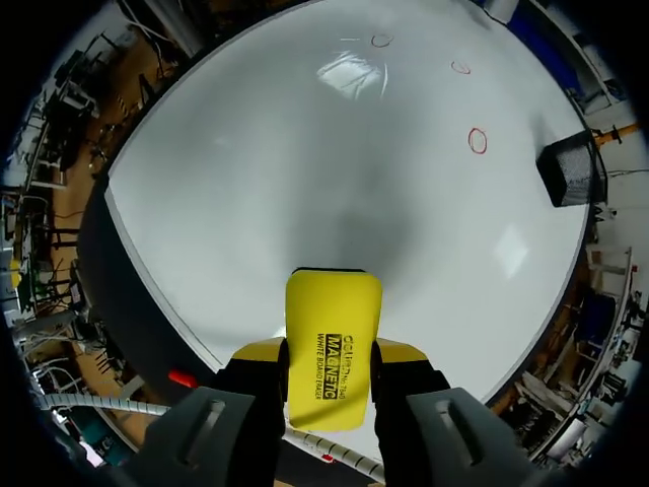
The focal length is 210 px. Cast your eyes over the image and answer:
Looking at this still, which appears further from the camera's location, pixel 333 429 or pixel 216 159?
pixel 216 159

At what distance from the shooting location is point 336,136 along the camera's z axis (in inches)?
6.41

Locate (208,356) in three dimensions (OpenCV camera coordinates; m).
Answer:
(-0.122, 0.109, 0.170)

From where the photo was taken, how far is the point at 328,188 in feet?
0.540

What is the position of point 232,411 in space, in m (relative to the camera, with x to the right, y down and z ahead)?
(-0.029, 0.049, 0.045)

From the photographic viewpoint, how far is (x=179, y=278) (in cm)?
16.7

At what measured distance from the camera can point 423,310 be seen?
0.169 metres

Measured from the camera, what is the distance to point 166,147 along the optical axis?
162 mm

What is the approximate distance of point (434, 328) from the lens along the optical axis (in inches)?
6.68

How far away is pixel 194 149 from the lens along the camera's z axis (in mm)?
163

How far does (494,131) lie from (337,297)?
25.0cm

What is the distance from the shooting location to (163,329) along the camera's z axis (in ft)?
0.563

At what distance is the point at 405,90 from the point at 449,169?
0.092m

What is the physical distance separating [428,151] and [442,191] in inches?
1.50

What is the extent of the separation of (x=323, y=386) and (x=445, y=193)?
17.4cm

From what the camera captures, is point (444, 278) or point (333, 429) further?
point (444, 278)

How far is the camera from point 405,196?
0.541 ft

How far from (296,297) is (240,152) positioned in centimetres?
14.1

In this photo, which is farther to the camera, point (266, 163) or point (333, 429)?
point (266, 163)

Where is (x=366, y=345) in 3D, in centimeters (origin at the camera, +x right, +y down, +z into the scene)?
(1.8, 4.6, 9.4)

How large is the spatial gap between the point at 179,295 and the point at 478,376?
338 mm
